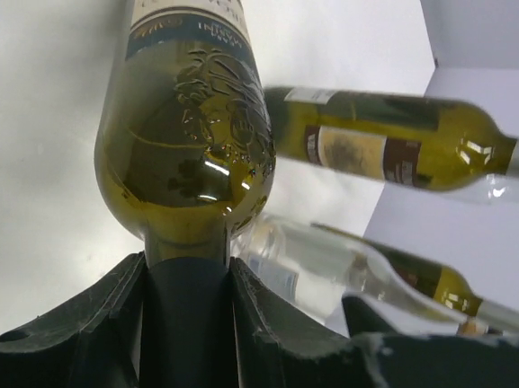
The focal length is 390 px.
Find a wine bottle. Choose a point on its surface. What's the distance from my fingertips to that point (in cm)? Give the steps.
Where the fingertips would meet: at (189, 263), depth ≈ 14.9 cm
Wine bottle: at (423, 143), depth ≈ 29.1 cm
Ahead = object depth - fingertip depth = 29.1 - 14.9 = 14.2 cm
Right of the fingertips ≈ 17.1 cm
Down from the fingertips ≈ -7.4 cm
Distance = √(ahead² + right² + down²) = √(14.2² + 17.1² + (-7.4)²) = 23.4 cm
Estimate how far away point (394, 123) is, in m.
0.306
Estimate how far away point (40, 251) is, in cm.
28.4
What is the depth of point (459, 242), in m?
0.686
